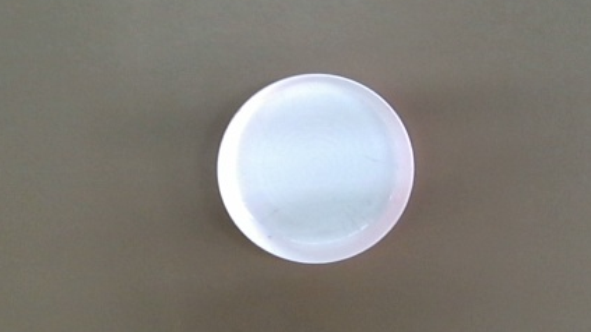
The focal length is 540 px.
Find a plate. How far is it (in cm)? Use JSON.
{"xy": [316, 158], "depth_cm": 52.5}
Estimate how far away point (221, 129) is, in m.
0.52
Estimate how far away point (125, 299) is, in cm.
56.8
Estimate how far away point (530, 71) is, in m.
0.51
